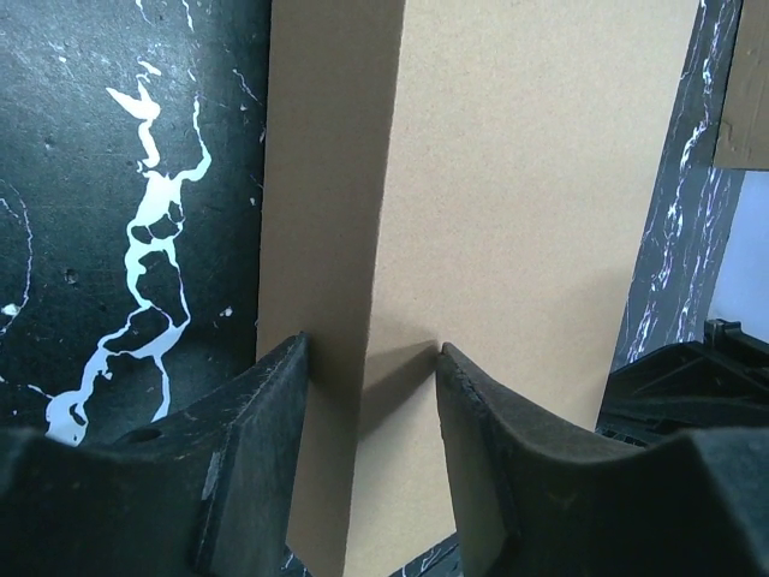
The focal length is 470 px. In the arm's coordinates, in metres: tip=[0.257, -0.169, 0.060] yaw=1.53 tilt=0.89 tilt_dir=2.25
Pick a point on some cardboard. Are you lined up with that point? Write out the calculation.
Cardboard: at (460, 171)
Going straight down, the gripper lands at: (369, 351)
Error right in the picture ≈ 0.016 m
Error up in the picture ≈ 0.056 m
Picture right, in the arm's axes = (cos(yaw), sin(yaw)) = (cos(1.53), sin(1.53)) = (0.041, 0.999)
Picture up, in the arm's axes = (-sin(yaw), cos(yaw)) = (-0.999, 0.041)
Move = error right × picture right + error up × picture up = 0.016 × (0.041, 0.999) + 0.056 × (-0.999, 0.041) = (-0.055, 0.018) m
Goal = tip + move = (0.257, -0.169) + (-0.055, 0.018) = (0.202, -0.151) m
Distance to move = √((-0.055)² + 0.018²) = 0.058 m
Lined up (within 0.02 m)? 0.058 ≥ 0.02, so no
